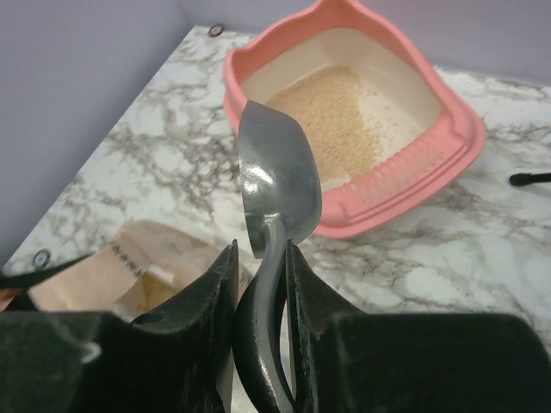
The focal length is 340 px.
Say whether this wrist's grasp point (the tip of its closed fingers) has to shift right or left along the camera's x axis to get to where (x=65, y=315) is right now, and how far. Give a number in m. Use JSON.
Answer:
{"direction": "left", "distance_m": 0.016}

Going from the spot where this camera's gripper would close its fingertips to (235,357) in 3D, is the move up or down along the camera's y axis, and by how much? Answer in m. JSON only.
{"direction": "down", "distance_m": 0.029}

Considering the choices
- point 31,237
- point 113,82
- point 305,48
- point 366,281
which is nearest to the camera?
point 366,281

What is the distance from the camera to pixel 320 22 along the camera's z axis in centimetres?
55.8

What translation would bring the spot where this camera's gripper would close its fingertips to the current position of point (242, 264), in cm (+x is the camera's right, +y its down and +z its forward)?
(-4.9, 6.8, 38.1)

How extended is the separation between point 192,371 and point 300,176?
11.8cm

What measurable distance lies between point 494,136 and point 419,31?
0.218 m

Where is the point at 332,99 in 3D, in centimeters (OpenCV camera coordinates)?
(10.1, -20.0, 62.0)

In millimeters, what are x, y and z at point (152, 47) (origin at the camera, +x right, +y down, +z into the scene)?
(-306, -393, 820)

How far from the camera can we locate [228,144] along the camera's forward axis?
2.130 feet

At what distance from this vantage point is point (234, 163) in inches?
24.65

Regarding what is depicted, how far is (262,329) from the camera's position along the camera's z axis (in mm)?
110

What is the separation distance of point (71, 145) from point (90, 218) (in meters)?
0.193

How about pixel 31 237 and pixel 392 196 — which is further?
pixel 31 237

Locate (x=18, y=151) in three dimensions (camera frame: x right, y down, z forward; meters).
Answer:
(-0.508, -0.111, 0.655)

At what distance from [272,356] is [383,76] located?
0.574 meters

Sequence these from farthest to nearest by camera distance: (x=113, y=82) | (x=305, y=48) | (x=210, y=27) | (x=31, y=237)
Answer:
(x=210, y=27), (x=113, y=82), (x=31, y=237), (x=305, y=48)

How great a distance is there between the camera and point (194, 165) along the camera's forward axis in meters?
0.650

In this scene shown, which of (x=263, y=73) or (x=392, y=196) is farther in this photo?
(x=263, y=73)

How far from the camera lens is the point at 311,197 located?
171 mm

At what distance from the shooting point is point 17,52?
23.69 inches

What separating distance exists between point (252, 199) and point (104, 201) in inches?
24.12

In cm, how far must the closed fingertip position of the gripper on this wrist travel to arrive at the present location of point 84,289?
25.3

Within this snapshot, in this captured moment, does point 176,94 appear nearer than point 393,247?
No

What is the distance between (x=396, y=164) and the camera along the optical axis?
17.22 inches

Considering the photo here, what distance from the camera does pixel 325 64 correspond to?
25.74 inches

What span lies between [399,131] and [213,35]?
52.7cm
